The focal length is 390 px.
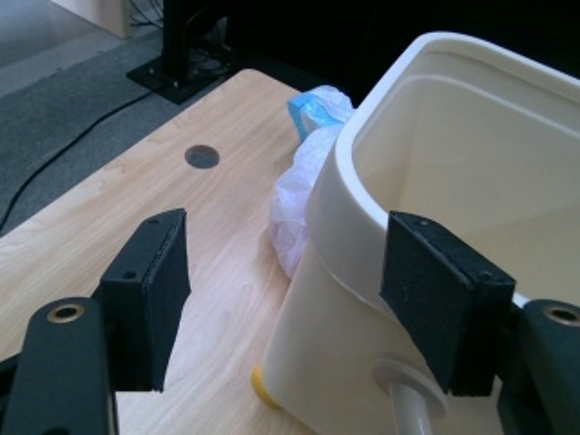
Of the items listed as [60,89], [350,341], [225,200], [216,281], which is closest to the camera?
[350,341]

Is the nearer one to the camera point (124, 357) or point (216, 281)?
point (124, 357)

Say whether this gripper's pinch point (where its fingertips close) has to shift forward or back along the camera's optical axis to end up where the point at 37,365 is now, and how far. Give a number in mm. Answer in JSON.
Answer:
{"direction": "back", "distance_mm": 61}

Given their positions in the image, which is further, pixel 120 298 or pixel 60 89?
pixel 60 89

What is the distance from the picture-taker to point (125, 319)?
0.069 metres

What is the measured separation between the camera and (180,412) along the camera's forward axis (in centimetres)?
34.2

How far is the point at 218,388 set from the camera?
36.2cm

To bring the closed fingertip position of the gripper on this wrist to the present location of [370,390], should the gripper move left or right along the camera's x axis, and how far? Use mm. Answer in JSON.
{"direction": "right", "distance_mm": 42}

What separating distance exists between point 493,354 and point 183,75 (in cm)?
183.7

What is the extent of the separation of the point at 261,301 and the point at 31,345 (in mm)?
381

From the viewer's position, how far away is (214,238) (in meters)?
0.467

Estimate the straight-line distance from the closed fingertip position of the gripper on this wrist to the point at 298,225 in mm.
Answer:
298

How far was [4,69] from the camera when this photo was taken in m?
1.524

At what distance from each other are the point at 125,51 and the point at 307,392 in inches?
76.52

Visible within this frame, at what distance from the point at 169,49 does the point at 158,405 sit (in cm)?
159.3

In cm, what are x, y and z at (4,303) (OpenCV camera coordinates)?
(-28.1, 8.5, 35.9)

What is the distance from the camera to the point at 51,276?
38.8cm

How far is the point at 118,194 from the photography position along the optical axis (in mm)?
473

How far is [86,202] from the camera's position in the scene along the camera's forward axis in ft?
1.492

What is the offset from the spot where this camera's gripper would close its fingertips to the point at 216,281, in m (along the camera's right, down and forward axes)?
(-0.080, 0.064, 0.317)

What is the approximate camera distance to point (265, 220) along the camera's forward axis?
0.504 m

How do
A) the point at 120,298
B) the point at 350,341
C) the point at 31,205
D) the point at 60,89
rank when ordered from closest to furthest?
1. the point at 120,298
2. the point at 350,341
3. the point at 31,205
4. the point at 60,89

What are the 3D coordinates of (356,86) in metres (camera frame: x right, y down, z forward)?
(0.232, -0.470, 1.434)

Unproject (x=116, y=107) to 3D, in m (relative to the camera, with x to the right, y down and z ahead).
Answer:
(-0.699, -0.443, 1.524)

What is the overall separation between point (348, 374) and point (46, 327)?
0.569 feet

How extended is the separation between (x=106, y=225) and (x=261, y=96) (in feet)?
1.162

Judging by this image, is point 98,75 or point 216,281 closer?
point 216,281
